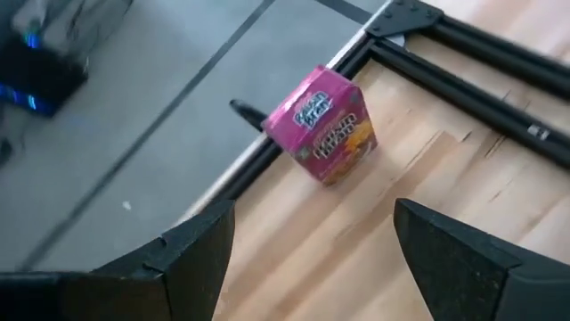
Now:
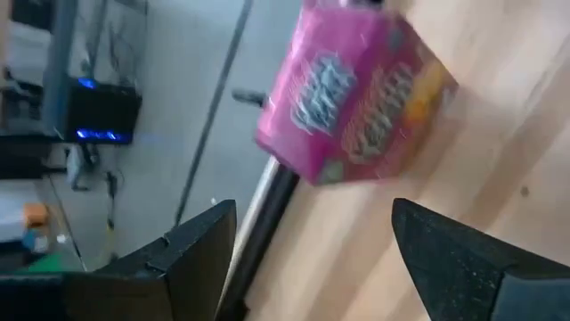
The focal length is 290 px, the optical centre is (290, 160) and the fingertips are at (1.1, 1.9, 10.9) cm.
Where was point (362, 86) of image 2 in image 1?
[333, 115]
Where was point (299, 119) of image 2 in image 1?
[297, 119]
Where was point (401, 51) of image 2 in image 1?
[355, 106]
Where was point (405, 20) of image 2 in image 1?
[361, 91]
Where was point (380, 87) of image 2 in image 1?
[340, 121]
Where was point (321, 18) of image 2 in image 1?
[324, 75]
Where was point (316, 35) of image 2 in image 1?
[320, 82]
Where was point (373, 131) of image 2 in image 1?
[328, 144]
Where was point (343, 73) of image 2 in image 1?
[327, 105]
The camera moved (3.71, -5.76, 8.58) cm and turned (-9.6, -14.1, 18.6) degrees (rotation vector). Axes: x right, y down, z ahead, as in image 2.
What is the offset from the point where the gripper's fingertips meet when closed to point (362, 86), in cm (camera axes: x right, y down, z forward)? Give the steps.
Same point in image 1: (333, 115)
Lens distortion: small
Corrected for the turn = (333, 115) rotated by (9.6, 14.1, -18.6) degrees = (385, 34)
Parallax in y = 34 - 86 = -52 px
Pixels from centre = 34 - 160 = -126 px
Depth = (focal length * move down - pixels from centre * move ahead) / parallax = (290 * (-5.76) - (-126) * 8.58) / (-52) = (-1670.4 - (-1081.08)) / (-52) = -589.32 / (-52) = 11.3 cm
Right of the camera = (x - centre x) * depth / focal length = (362 - 290) * 11.3 / 290 = 2.8 cm
Down from the camera = (y - centre y) * depth / focal length = (86 - 160) * 11.3 / 290 = -2.9 cm
Offset = (right, down, depth) - fingertips = (2.8, -2.9, 11.3) - (1.1, 1.9, 10.9) = (1.7, -4.8, 0.4) cm
Between the fingers? no
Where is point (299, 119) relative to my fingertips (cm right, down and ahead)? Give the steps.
Same point in image 1: (297, 119)
Lens distortion: small
Corrected for the turn = (297, 119) rotated by (9.6, 14.1, -18.6) degrees = (348, 54)
Parallax in y = 54 - 119 = -65 px
Pixels from centre = 54 - 160 = -106 px
Depth = (focal length * move down - pixels from centre * move ahead) / parallax = (290 * (-5.76) - (-106) * 8.58) / (-65) = (-1670.4 - (-909.48)) / (-65) = -760.92 / (-65) = 11.7 cm
Right of the camera = (x - centre x) * depth / focal length = (299 - 290) * 11.7 / 290 = 0.4 cm
Down from the camera = (y - centre y) * depth / focal length = (119 - 160) * 11.7 / 290 = -1.7 cm
Offset = (right, down, depth) - fingertips = (0.4, -1.7, 11.7) - (1.1, 1.9, 10.9) = (-0.7, -3.6, 0.8) cm
Between the fingers? no
